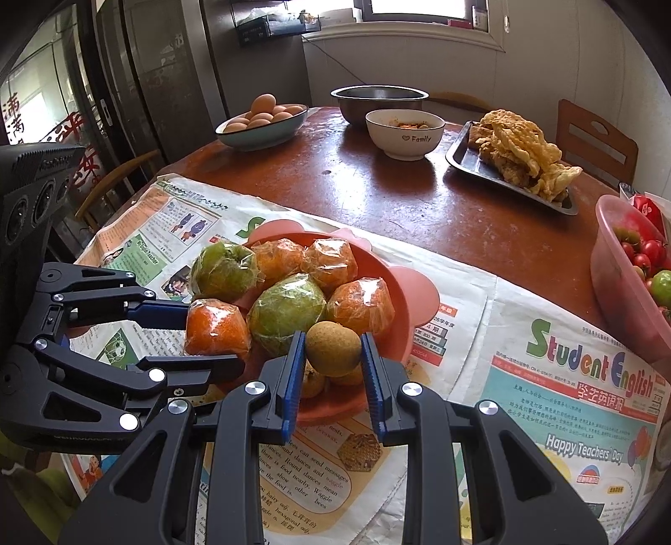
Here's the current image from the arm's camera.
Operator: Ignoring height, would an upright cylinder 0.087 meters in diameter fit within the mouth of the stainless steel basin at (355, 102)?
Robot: yes
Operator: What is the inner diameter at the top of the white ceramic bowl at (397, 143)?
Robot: approximately 0.110 meters
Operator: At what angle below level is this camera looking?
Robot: approximately 49 deg
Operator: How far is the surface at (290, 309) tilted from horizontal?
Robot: approximately 11 deg
